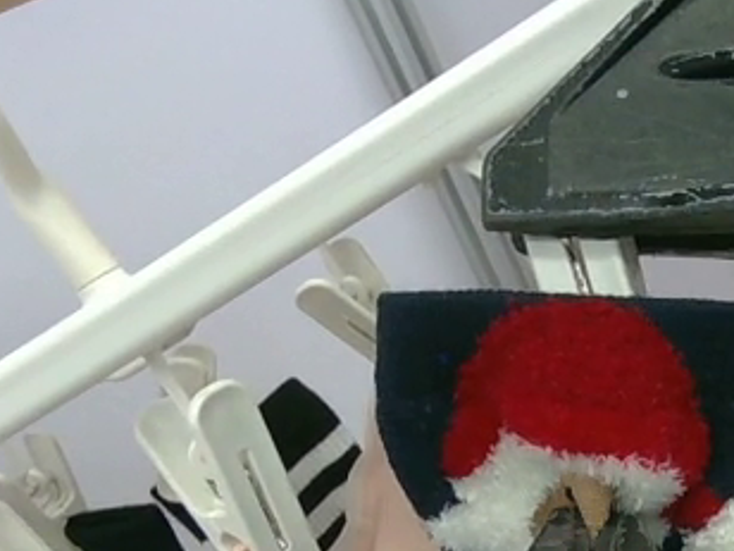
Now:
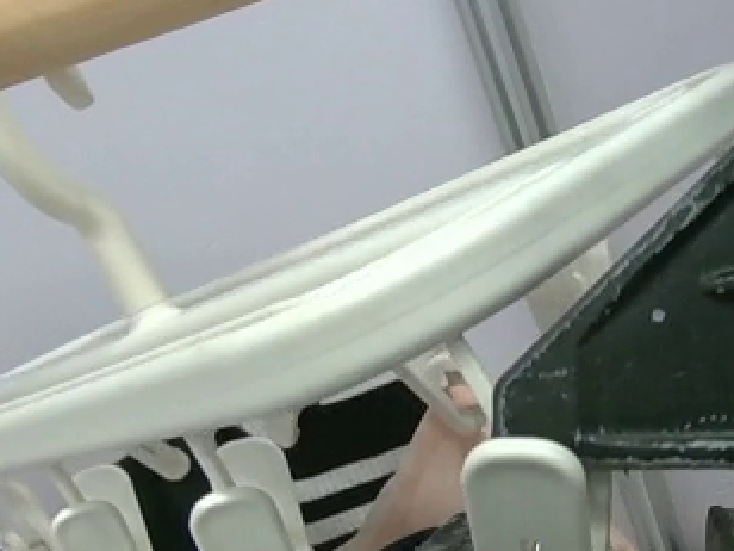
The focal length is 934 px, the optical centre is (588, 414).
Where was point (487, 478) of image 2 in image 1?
moved
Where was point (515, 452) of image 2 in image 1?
moved
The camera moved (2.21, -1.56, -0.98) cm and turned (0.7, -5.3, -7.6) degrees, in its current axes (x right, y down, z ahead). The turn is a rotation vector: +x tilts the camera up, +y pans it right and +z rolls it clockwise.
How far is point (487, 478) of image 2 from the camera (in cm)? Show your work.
In image 1: it moved, so can't triangulate
Depth by eye ≈ 12.0 cm
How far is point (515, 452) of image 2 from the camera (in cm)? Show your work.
In image 1: it moved, so can't triangulate
Depth by eye ≈ 11.8 cm
